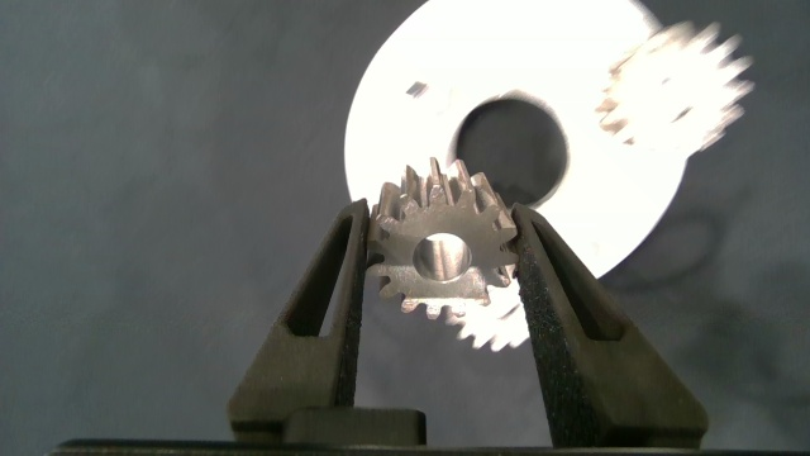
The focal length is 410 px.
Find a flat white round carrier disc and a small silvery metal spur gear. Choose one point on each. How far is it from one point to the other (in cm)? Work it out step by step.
Flat white round carrier disc: pixel (392, 114), depth ~ 17.2 cm
Small silvery metal spur gear: pixel (439, 253), depth ~ 11.8 cm
Difference in the image plane ~ 5.7 cm
Depth difference = 17.2 - 11.8 = 5.4 cm
Straight-line distance = sqrt(difference in the image plane**2 + depth difference**2) = sqrt(5.7**2 + 5.4**2) = 7.9 cm
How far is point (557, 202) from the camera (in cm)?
17.7
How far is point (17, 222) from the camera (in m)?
0.215
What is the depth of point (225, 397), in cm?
23.6
